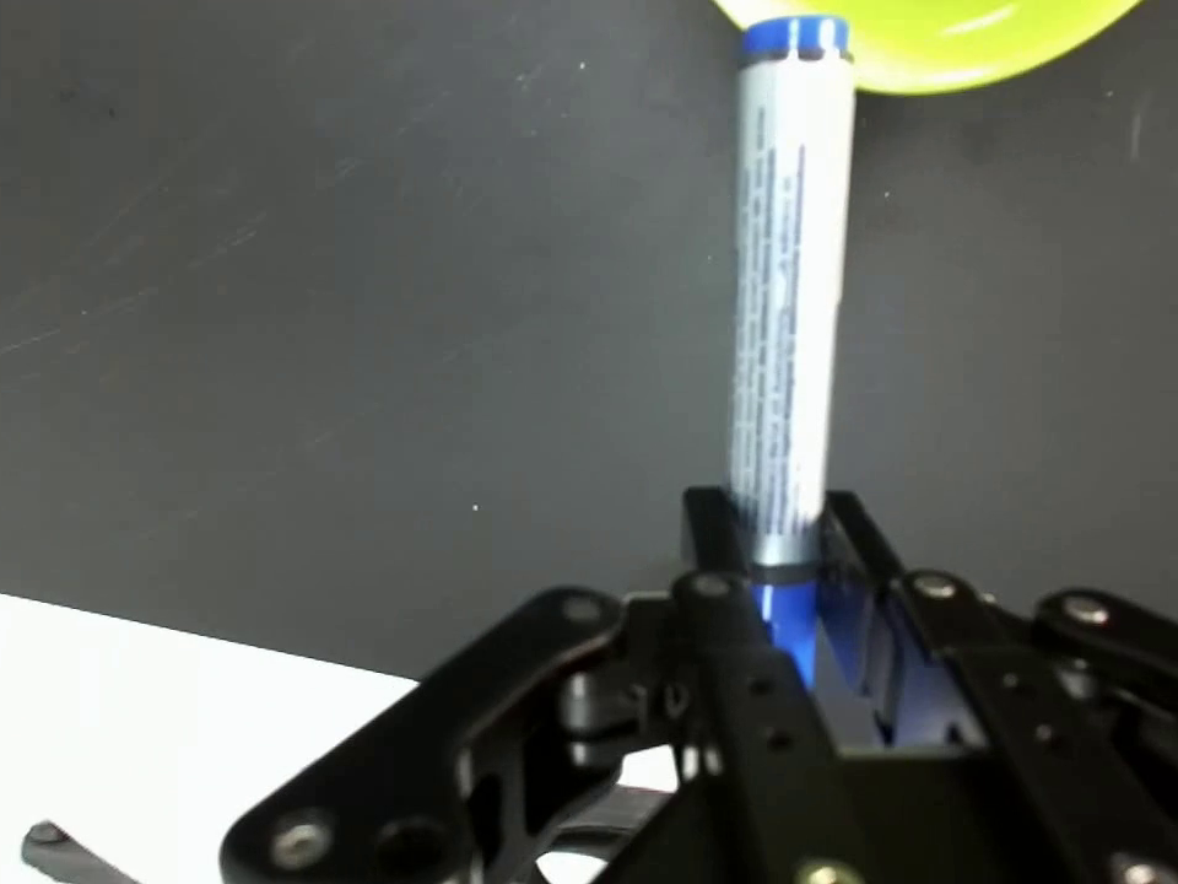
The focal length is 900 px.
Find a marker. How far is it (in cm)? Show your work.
Location: (798, 71)
Endpoints: (738, 289), (841, 292)
Apparent size = sqrt((841 - 738)^2 + (292 - 289)^2) = 103 px
Real size: about 1.7 cm
Distance from the camera = focal length * real size / apparent size = 900 * 1.7 / 103 = 14.9 cm
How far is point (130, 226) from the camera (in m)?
0.322
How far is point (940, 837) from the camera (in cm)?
8.5
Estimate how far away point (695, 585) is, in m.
0.128
